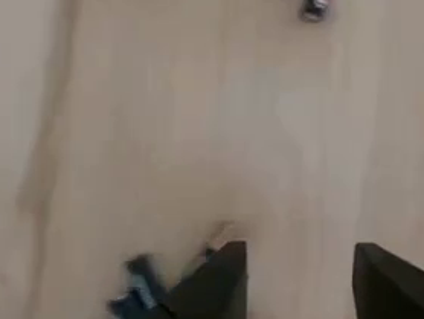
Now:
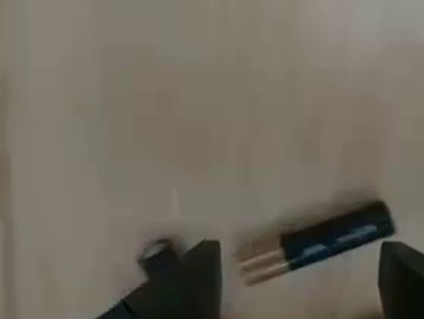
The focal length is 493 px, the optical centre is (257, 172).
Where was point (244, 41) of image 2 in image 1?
[191, 139]
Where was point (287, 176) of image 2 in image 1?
[213, 216]
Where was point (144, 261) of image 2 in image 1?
[123, 267]
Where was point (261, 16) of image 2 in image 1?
[200, 125]
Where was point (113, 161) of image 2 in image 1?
[111, 203]
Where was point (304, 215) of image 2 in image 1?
[223, 241]
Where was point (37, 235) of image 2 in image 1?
[58, 250]
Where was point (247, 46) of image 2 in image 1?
[192, 141]
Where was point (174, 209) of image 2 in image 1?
[145, 235]
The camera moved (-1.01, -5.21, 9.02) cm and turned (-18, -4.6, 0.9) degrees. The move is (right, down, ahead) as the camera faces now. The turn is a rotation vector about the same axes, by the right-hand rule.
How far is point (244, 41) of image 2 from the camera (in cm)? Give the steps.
In image 1: (191, 139)
Lens distortion: small
Without the rotation = (191, 139) rotated by (18, 4.6, -0.9) degrees = (226, -24)
Parallax in y = -24 - 41 = -65 px
Pixels from centre = -24 - 172 = -196 px
Depth = (focal length * move down - pixels from centre * move ahead) / parallax = (493 * (-5.21) - (-196) * 9.02) / (-65) = (-2568.53 - (-1767.92)) / (-65) = -800.61 / (-65) = 12.3 cm
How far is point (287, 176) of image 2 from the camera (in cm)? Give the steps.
In image 1: (213, 216)
Lens distortion: small
Without the rotation = (213, 216) rotated by (18, 4.6, -0.9) degrees = (252, 60)
Parallax in y = 60 - 176 = -116 px
Pixels from centre = 60 - 172 = -112 px
Depth = (focal length * move down - pixels from centre * move ahead) / parallax = (493 * (-5.21) - (-112) * 9.02) / (-116) = (-2568.53 - (-1010.24)) / (-116) = -1558.29 / (-116) = 13.4 cm
